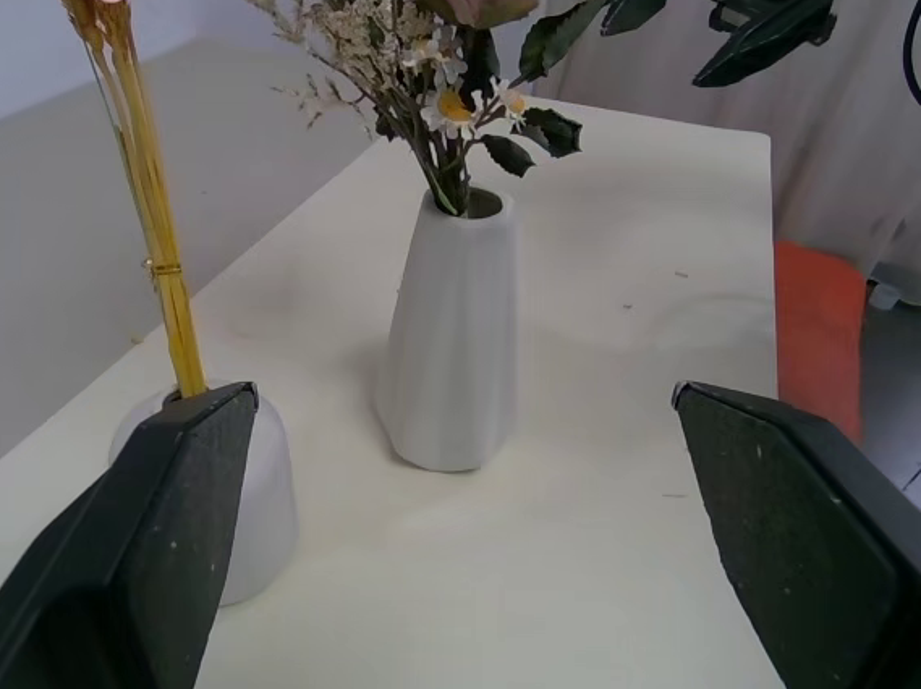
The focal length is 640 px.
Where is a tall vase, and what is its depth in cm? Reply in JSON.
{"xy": [444, 397], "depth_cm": 30.3}
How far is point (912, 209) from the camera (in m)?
1.235
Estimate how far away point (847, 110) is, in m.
1.203
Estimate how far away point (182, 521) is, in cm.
7.2
